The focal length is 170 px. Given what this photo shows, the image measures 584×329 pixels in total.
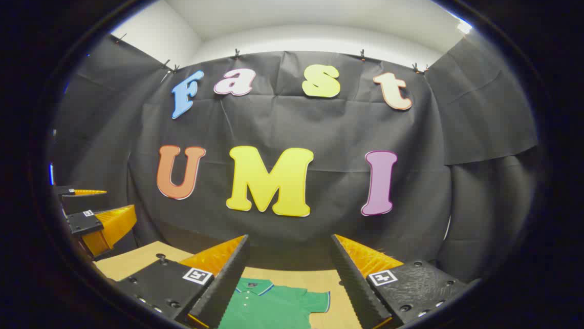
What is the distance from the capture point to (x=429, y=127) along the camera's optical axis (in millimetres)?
652

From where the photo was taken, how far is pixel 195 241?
1.971 feet

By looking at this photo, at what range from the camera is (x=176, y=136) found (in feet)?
2.320

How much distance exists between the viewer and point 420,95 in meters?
0.700

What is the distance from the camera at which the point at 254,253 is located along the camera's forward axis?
0.608 metres

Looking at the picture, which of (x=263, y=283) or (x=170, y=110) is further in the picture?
(x=170, y=110)

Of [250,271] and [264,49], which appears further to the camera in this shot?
[264,49]

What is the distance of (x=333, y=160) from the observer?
0.674 m

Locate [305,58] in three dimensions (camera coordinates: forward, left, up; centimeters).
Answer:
(83.1, -8.3, 76.5)

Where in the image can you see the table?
(132,260)

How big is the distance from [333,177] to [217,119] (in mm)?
630

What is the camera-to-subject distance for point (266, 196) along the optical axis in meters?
0.646

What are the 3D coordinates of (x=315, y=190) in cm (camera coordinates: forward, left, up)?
(64.7, -9.3, -11.8)

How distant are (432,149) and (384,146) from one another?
326mm

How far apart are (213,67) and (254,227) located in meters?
1.112

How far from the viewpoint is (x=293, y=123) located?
28.59 inches

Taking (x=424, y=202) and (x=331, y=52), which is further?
(x=331, y=52)

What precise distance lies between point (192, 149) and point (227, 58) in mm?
767
